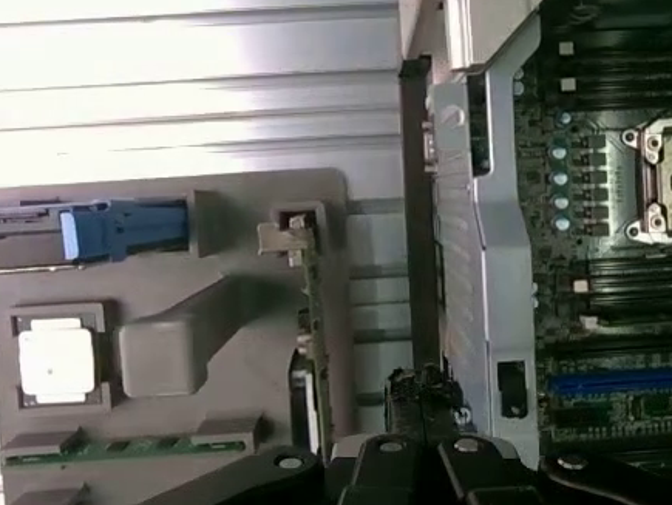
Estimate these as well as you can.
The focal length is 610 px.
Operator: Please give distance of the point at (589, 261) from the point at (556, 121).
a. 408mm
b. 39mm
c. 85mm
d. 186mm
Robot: c
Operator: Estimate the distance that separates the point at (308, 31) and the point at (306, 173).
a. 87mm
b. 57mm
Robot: a
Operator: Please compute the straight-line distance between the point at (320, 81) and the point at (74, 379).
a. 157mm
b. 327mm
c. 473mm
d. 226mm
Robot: d
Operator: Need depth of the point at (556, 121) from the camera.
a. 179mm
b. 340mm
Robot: b
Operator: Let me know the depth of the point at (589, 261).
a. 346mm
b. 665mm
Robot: a
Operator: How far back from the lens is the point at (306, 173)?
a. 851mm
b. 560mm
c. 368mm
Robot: c
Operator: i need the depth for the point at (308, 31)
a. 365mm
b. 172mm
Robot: a
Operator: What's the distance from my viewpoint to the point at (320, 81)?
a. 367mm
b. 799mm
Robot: a
